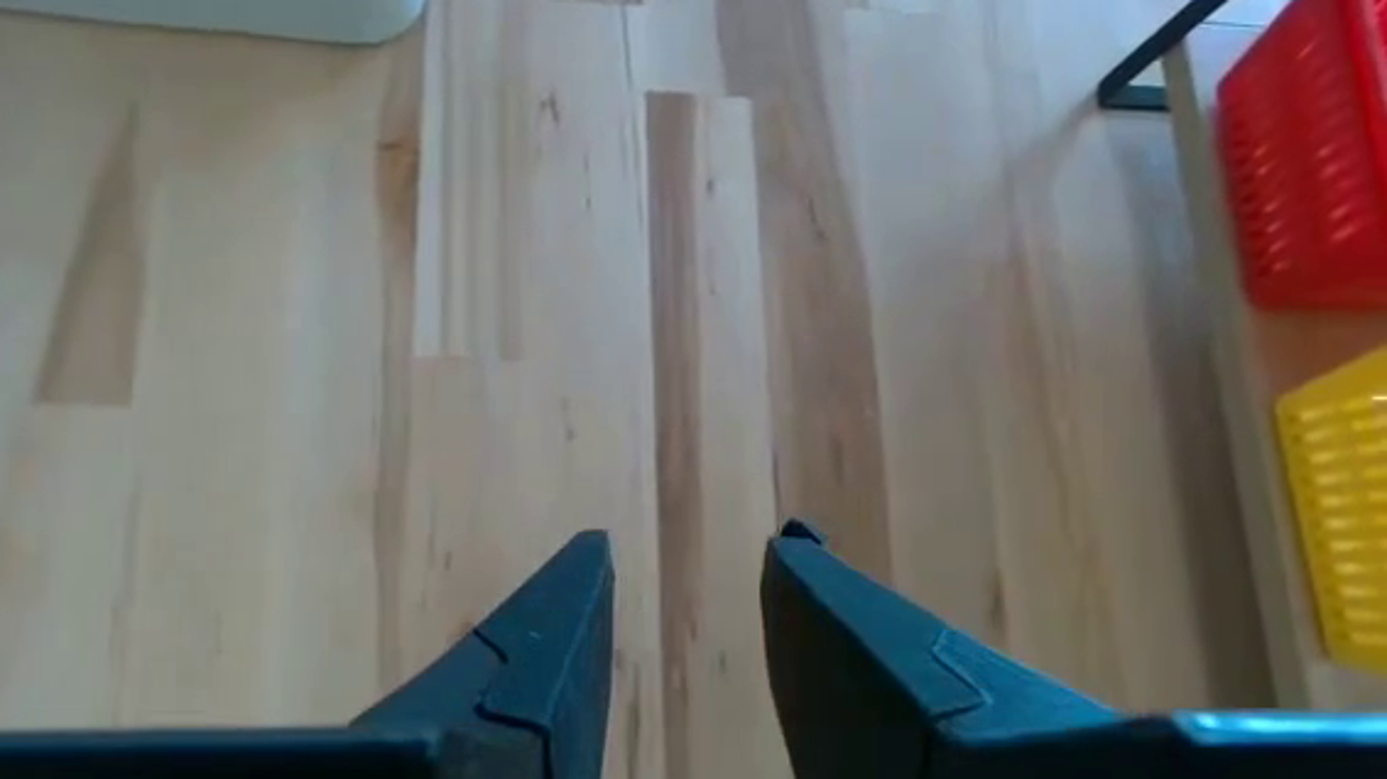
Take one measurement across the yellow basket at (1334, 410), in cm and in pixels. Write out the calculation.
True size ≈ 9.2 cm
Edge pixels: (1331, 373), (1331, 655)
Size in the image = 655 − 373 = 282 px
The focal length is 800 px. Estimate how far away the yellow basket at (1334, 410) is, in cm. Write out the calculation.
Distance from the camera = focal length × true size / size in the image = 800 × 9.2 / 282 = 26.1 cm
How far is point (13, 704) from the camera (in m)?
0.246
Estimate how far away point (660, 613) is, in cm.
28.0
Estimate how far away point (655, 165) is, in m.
0.316
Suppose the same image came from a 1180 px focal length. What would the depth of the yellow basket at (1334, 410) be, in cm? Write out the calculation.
Distance from the camera = focal length × true size / size in the image = 1180 × 9.2 / 282 = 38.5 cm
